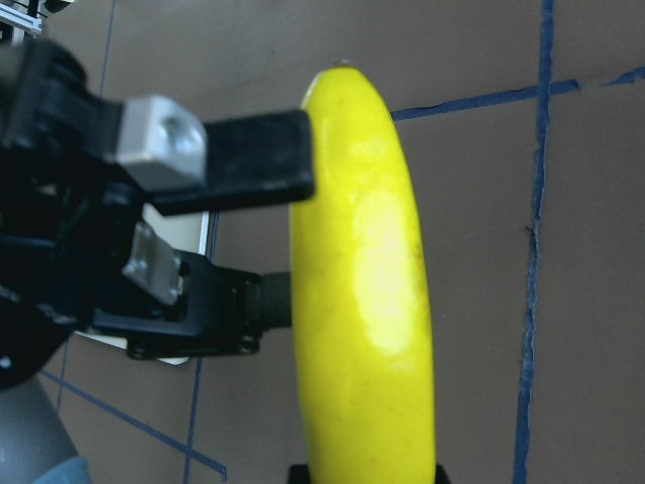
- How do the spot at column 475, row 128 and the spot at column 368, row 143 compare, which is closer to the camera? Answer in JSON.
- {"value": "spot at column 368, row 143"}
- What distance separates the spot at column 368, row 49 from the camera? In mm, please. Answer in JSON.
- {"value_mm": 486}
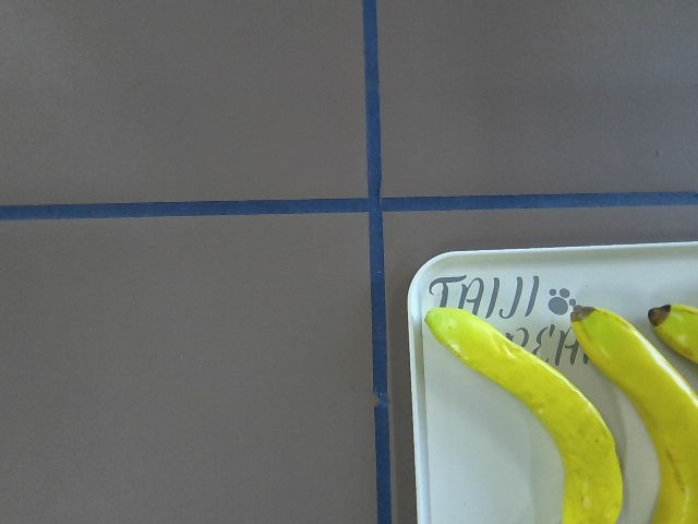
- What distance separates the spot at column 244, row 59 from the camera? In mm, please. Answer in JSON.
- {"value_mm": 351}
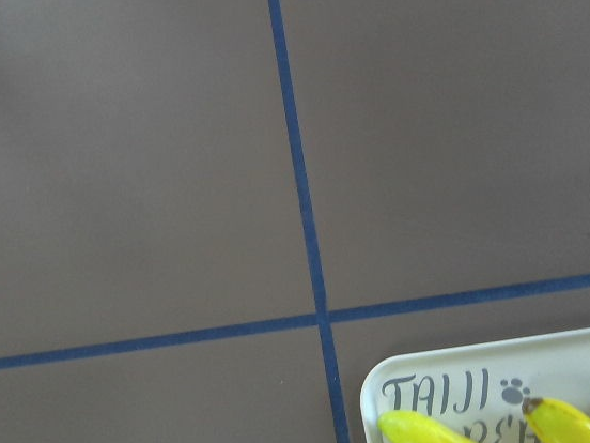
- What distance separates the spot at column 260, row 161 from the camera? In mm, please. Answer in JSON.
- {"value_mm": 418}
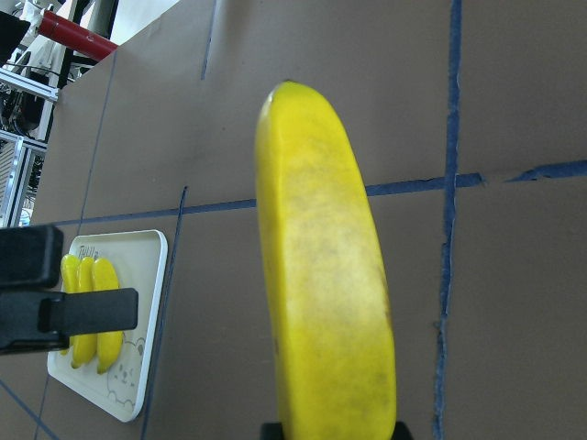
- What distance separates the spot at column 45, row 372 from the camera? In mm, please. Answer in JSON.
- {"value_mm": 849}
